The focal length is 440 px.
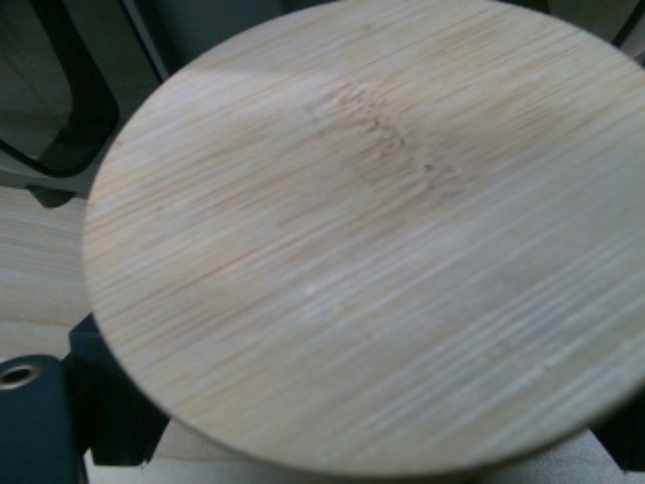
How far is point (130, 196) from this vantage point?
0.168 feet

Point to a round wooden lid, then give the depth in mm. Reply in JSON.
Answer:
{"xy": [398, 232], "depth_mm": 43}

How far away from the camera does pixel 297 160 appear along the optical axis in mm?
51

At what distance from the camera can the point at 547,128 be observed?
0.048 metres

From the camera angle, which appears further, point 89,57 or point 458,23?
point 89,57

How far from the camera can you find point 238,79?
2.39 inches

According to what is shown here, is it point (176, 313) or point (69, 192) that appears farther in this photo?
point (69, 192)

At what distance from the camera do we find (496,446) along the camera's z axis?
0.032 meters

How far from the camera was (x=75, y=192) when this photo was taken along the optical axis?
0.556ft

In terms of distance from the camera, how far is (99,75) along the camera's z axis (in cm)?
11.4

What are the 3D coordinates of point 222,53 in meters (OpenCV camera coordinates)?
(-0.015, -0.028, 0.065)

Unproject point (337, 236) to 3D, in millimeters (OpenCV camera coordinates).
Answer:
(2, -1, 44)

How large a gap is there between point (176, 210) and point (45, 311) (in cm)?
13.0

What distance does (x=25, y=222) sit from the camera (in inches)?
6.86

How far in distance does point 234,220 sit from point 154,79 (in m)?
0.066

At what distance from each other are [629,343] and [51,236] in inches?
7.31

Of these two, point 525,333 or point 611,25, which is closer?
point 525,333
